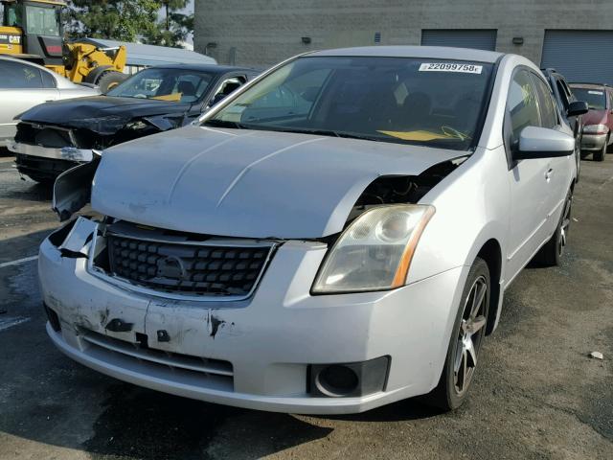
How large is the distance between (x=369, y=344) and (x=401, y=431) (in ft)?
2.28

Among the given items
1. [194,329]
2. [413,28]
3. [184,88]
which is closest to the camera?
[194,329]

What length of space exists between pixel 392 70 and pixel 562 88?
227 inches

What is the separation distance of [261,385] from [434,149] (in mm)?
1481

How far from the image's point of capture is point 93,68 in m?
20.5

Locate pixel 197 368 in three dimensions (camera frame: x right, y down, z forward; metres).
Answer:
(-0.40, 0.52, 2.35)

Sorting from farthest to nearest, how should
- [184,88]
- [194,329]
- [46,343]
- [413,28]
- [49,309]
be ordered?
[413,28], [184,88], [46,343], [49,309], [194,329]

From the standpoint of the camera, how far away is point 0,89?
30.9 feet

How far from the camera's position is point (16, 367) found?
320 centimetres

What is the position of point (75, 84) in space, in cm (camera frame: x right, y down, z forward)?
(-380, -239, 1038)

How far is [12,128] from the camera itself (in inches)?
378

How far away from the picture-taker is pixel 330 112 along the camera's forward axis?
366 cm

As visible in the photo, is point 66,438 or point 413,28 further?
point 413,28

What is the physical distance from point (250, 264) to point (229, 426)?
2.66ft

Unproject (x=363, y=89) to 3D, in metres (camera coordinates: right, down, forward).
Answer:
(0.34, -0.83, 3.72)

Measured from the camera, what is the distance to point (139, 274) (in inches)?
98.4

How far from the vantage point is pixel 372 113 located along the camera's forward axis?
353 cm

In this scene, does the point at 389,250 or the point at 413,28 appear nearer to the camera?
the point at 389,250

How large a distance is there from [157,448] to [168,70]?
6.44 m

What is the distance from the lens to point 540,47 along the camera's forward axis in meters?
28.5

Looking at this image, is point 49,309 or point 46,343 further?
point 46,343

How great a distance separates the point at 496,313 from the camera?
10.7ft

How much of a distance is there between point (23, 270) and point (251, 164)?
2.79 m
